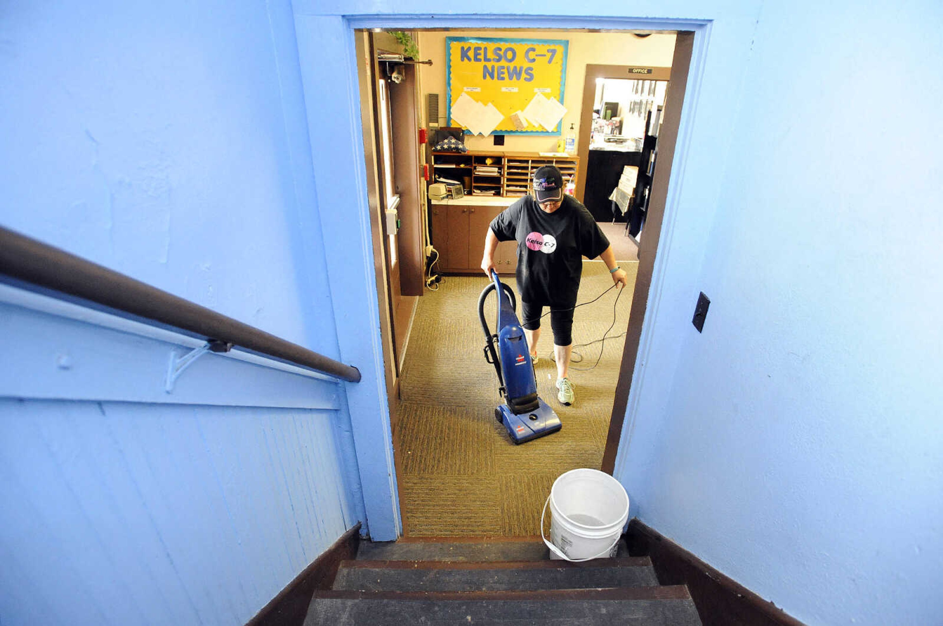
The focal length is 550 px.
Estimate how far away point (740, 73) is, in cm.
142.7
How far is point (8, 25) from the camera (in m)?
0.855
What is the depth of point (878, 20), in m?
1.104
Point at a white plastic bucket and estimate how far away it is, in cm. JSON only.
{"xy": [585, 515], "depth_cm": 199.5}
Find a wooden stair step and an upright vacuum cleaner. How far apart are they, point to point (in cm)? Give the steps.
Wooden stair step: at (491, 576), depth ≈ 180.8 cm
Upright vacuum cleaner: at (514, 369), depth ≈ 250.1 cm
Offset across the image ≈ 61.5 cm
Depth offset = 250.1 − 180.8 = 69.3 cm
Distance = √(offset across the image² + depth offset²) = √(61.5² + 69.3²) = 92.7 cm
